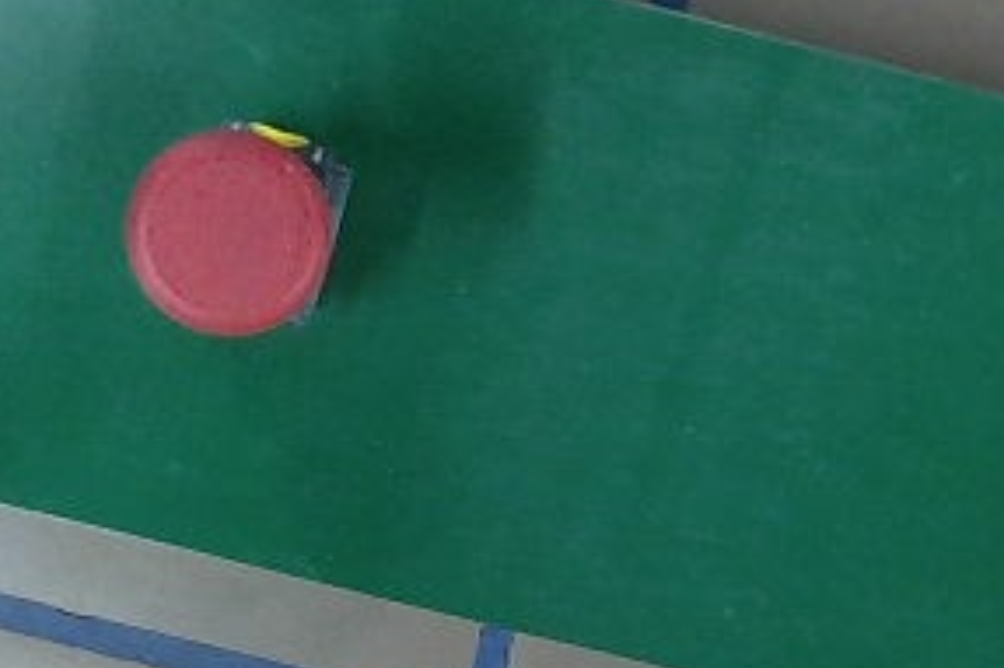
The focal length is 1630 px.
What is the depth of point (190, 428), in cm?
37.8
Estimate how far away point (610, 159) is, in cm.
37.2
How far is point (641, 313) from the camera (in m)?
0.376
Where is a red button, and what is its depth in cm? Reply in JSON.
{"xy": [229, 229], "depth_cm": 31.1}
